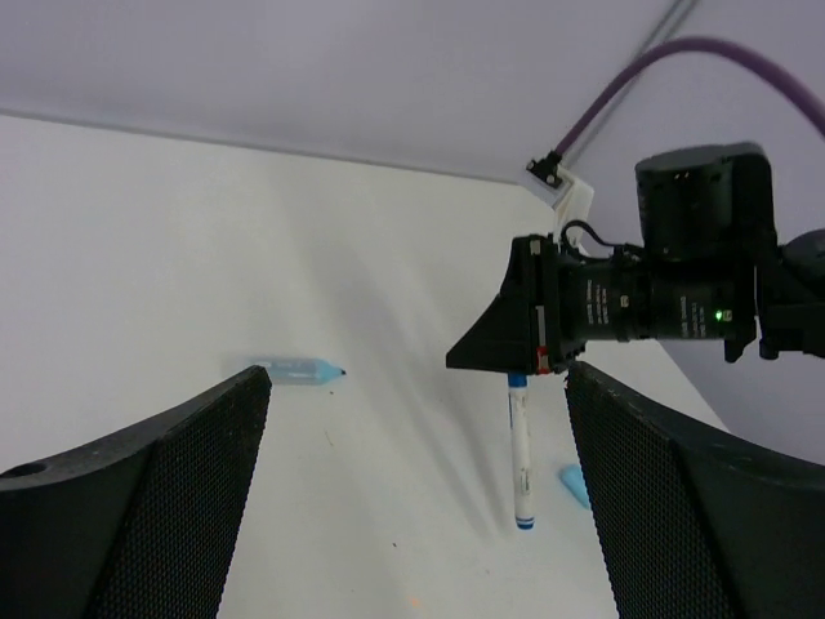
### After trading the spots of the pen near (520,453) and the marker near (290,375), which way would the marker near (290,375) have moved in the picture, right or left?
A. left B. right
B

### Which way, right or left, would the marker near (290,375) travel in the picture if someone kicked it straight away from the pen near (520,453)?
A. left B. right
A

